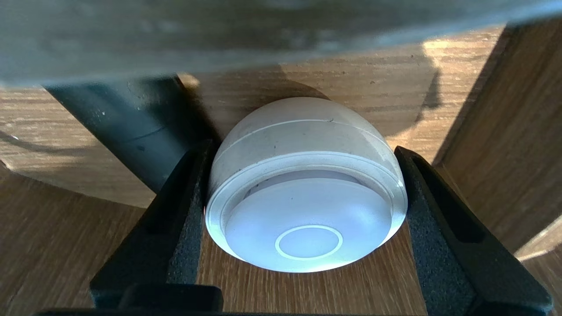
[request] Depth reading at the surface at (x=355, y=149), in cm? Reply in plain English.
[reply] The depth is 9.2 cm.
[request] How far away does the surface at (x=186, y=192) sit from the point where this was shot, in cm? Reply in plain English.
[reply] Roughly 8.9 cm.
[request] Camera distance of the surface at (x=178, y=195), in cm? Reply in plain English.
[reply] The surface at (x=178, y=195) sits about 9.1 cm away.
